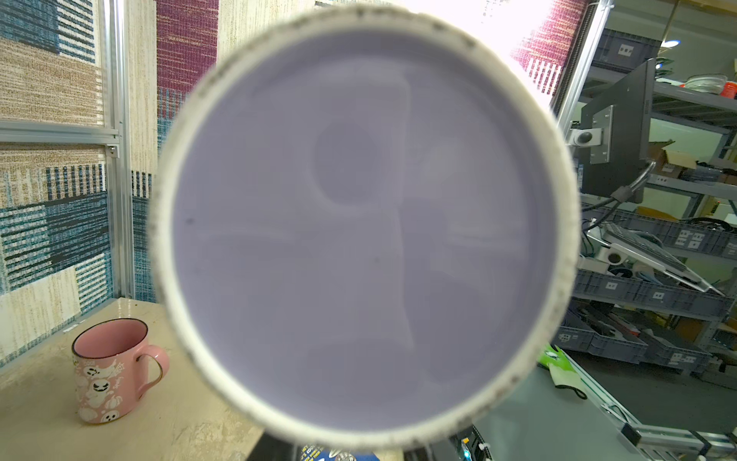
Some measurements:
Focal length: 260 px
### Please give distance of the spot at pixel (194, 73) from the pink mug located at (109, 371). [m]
Best guess: 0.556 m.

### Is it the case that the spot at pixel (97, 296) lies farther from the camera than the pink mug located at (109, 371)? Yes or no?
yes

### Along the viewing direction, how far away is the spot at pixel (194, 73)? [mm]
582 mm, roughly.

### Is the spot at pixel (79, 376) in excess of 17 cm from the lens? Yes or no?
yes

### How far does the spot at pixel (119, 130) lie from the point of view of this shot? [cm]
The spot at pixel (119, 130) sits about 59.5 cm away.

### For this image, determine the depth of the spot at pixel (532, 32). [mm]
574 mm from the camera.

